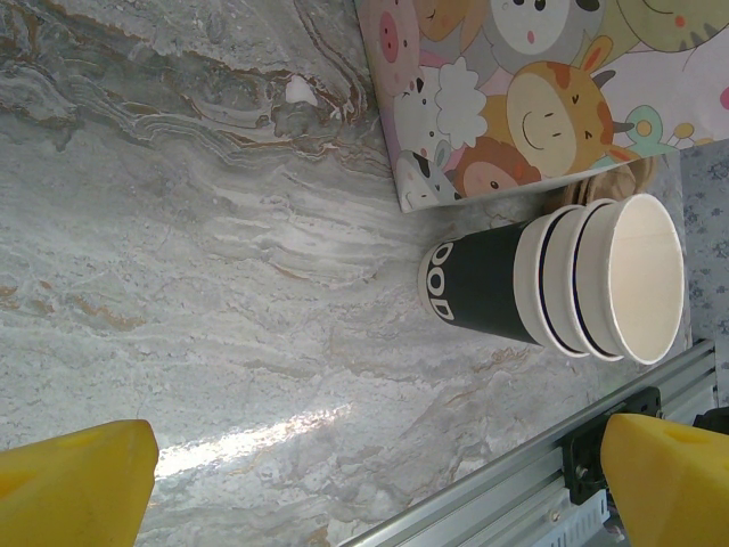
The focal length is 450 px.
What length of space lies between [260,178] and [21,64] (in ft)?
0.385

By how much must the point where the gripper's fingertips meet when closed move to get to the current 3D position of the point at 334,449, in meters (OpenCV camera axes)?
(-0.024, 0.078, 0.194)

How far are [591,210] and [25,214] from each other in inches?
10.68

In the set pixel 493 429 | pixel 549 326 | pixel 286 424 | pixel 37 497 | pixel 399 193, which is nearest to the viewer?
pixel 37 497

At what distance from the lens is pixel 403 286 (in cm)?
32.3

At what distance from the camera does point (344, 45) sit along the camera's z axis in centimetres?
29.6

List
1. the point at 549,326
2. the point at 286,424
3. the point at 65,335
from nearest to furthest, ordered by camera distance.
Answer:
the point at 65,335
the point at 549,326
the point at 286,424

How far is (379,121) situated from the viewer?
1.024ft

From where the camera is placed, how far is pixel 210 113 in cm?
24.5

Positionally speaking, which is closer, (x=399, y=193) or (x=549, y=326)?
(x=549, y=326)

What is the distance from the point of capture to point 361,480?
29.8 cm

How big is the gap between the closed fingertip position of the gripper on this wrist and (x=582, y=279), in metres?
0.161

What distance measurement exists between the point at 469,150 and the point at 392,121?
7.2 centimetres

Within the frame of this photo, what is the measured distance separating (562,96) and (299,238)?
0.529 feet

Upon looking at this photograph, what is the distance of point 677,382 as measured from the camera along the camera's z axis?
59.8cm

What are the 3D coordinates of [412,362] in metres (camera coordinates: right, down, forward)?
(0.031, 0.065, 0.326)

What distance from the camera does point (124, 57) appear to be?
22.1cm

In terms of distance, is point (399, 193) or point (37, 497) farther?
point (399, 193)

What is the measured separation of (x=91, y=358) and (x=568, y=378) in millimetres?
410

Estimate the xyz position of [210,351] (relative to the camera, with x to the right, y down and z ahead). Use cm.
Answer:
(-8.7, 4.2, 24.2)

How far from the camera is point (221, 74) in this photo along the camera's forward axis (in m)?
0.248

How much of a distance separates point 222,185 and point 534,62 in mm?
169

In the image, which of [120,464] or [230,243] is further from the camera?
[230,243]

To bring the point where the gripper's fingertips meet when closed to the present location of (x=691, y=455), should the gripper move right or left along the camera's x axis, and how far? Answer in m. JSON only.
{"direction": "right", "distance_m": 0.050}

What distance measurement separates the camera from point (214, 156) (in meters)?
0.246

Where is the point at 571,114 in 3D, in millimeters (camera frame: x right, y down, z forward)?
(86, -68, 190)

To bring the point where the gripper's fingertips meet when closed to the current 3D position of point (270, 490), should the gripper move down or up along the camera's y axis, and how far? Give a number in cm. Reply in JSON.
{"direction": "down", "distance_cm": 9.2}
